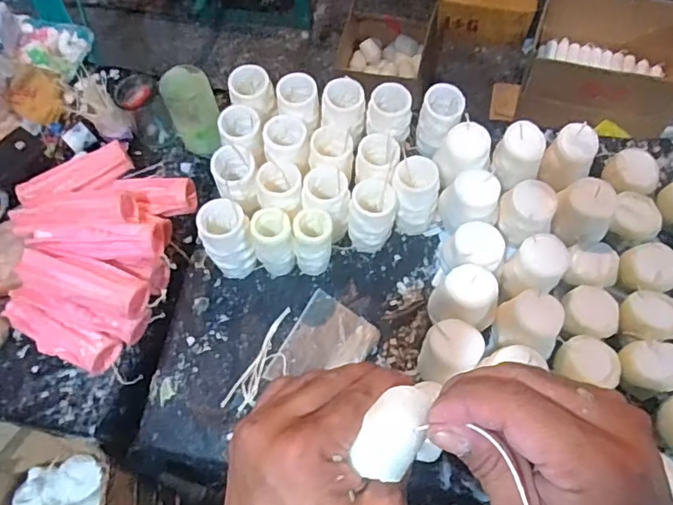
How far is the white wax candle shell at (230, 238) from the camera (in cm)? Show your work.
Opposite edges: (218, 198), (235, 278)
True size ≈ 11.1 cm
Apparent size = √((235 - 218)² + (278 - 198)²) = 82 px
Focal length ≈ 530 px
Distance = focal length × true size / apparent size = 530 × 11.1 / 82 = 71.7 cm
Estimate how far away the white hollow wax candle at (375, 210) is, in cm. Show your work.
Opposite edges: (379, 178), (363, 252)
True size ≈ 10.5 cm
Apparent size = √((379 - 363)² + (252 - 178)²) = 76 px
Distance = focal length × true size / apparent size = 530 × 10.5 / 76 = 73.2 cm
